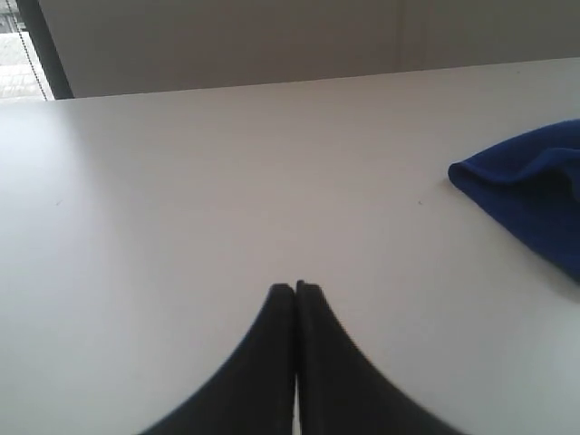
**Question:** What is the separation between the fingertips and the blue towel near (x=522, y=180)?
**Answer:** 35.0 centimetres

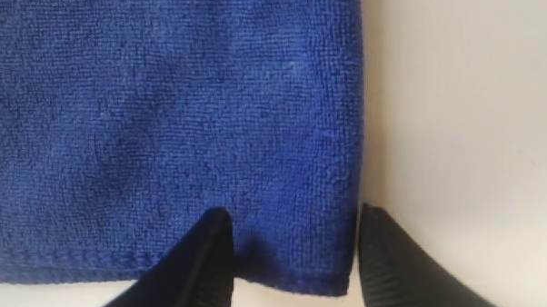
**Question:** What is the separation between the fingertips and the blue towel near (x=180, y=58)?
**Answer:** 6.0 centimetres

